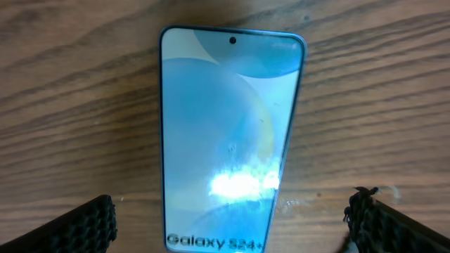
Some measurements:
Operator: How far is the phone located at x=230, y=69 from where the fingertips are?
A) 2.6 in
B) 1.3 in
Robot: A
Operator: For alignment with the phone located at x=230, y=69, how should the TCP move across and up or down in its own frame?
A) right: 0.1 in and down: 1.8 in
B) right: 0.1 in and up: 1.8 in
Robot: B
